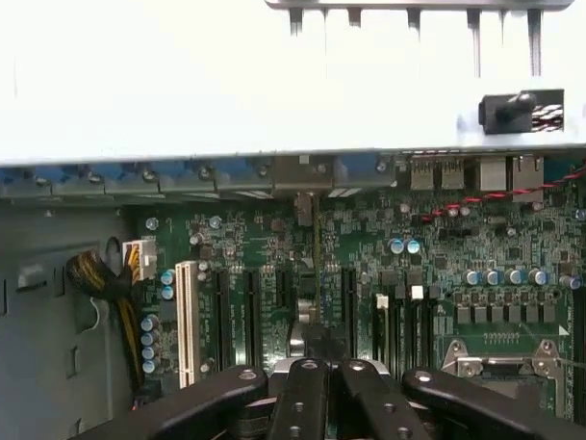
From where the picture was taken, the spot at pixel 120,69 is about 265 millimetres away.
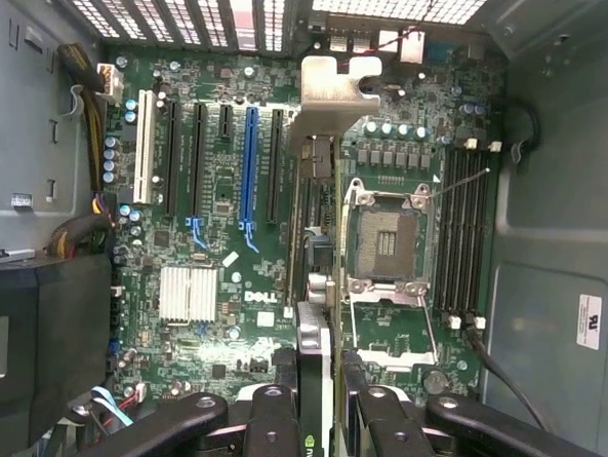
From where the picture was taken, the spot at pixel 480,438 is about 90 millimetres away.
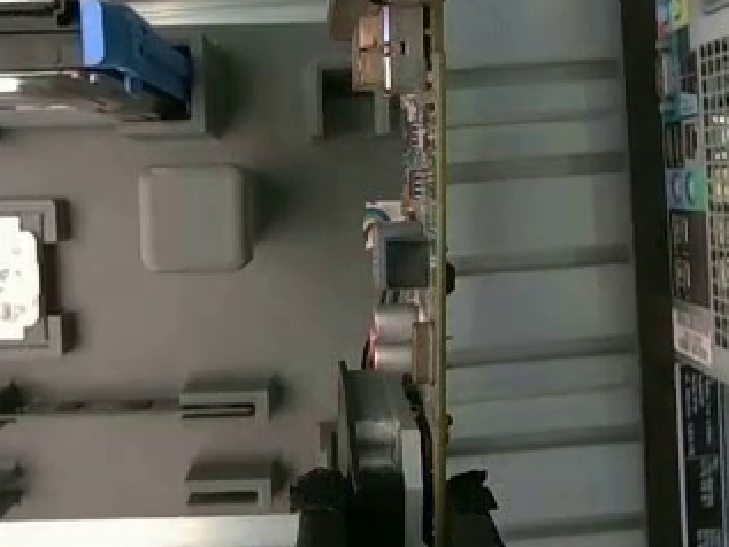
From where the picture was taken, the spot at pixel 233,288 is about 384 millimetres away.
